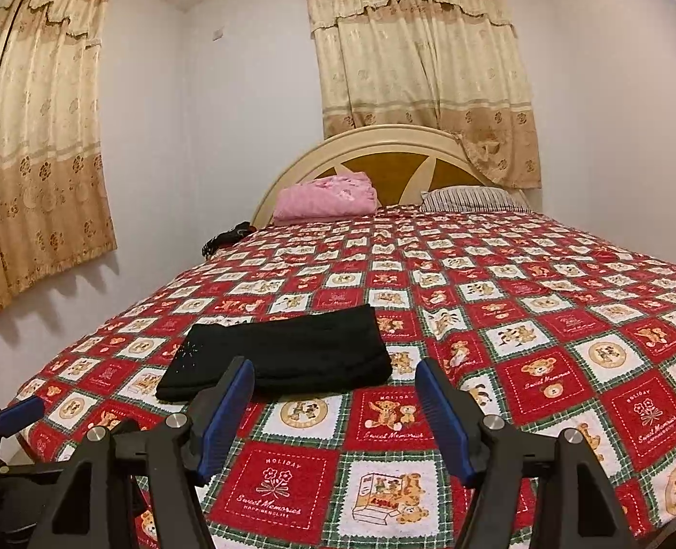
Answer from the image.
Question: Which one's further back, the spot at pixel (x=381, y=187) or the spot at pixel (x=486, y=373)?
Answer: spot at pixel (x=381, y=187)

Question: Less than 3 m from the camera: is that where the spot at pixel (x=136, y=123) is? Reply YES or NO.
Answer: YES

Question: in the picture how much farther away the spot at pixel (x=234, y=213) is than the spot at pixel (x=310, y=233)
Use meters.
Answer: 0.76

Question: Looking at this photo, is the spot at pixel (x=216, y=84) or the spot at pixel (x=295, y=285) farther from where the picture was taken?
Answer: spot at pixel (x=216, y=84)

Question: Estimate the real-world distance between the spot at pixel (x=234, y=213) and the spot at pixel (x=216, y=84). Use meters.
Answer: 1.07

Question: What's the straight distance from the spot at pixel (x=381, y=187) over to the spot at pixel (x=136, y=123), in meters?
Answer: 1.68

